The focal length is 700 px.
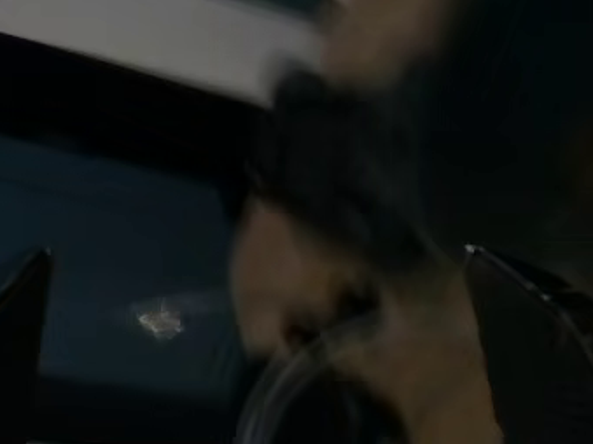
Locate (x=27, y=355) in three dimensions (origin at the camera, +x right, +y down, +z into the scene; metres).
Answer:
(-0.036, 0.018, 0.089)

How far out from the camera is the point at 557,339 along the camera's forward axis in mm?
87

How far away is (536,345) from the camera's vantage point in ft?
0.300

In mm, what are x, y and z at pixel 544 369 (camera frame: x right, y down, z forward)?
(30, 18, 89)

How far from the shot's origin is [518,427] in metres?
0.096

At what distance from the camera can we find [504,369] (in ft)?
0.330

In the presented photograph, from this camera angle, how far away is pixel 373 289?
1.278 ft

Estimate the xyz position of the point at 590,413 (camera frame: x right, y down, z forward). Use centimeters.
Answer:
(3.1, 2.0, 8.0)

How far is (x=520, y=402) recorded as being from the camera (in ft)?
0.314

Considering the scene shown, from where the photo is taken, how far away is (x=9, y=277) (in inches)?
3.40

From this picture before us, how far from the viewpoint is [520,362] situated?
0.314ft

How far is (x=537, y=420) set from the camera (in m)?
0.091
